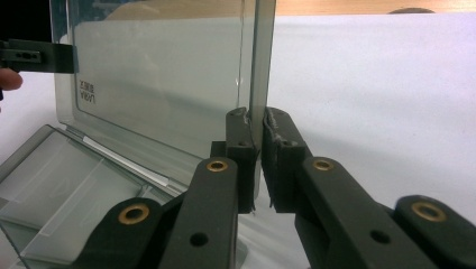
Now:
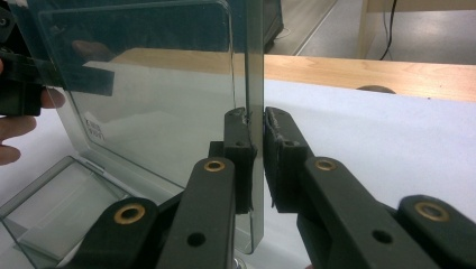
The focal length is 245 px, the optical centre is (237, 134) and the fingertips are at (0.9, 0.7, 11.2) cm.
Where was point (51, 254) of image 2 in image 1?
[30, 225]
